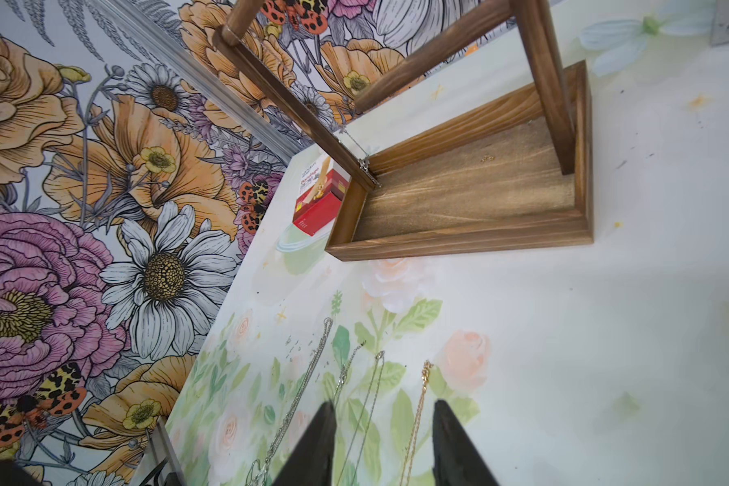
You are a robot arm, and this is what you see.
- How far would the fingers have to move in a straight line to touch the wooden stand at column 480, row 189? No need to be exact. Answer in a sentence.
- The fingertips are 25 cm from the wooden stand.
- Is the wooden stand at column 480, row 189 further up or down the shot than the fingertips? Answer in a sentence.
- In the shot, the wooden stand at column 480, row 189 appears further up.
